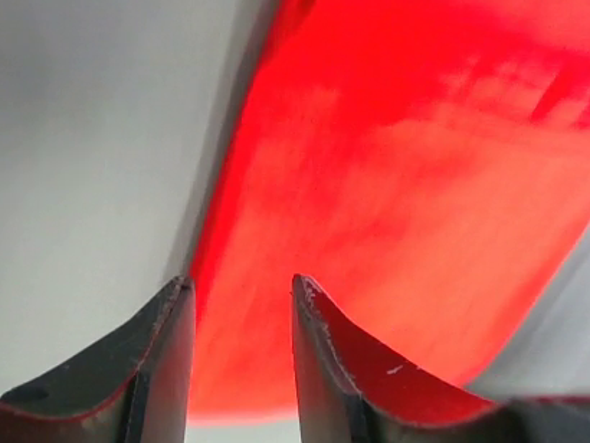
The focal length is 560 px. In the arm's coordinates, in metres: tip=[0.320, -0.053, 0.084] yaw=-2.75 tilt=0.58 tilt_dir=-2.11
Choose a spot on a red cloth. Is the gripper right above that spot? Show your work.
Red cloth: at (418, 158)
Spot straight below the gripper: (147, 182)
Gap right in the image: about 0.116 m
Gap up in the image: about -0.009 m, ignoring height (the point only appears above the landing spot because of the viewpoint)
Image right, in the arm's axes = (cos(yaw), sin(yaw)) = (cos(-2.75), sin(-2.75)) = (-0.924, -0.382)
Image up, in the arm's axes = (-sin(yaw), cos(yaw)) = (0.382, -0.924)
Move = gap right * image right + gap up * image up = 0.116 * (-0.924, -0.382) + (-0.009) * (0.382, -0.924) = (-0.111, -0.036) m
Goal = tip + move = (0.320, -0.053) + (-0.111, -0.036) = (0.209, -0.089) m
Length of the move = sqrt((-0.111)^2 + (-0.036)^2) = 0.117 m
Lined up (within 0.02 m)? 0.117 >= 0.02, so no
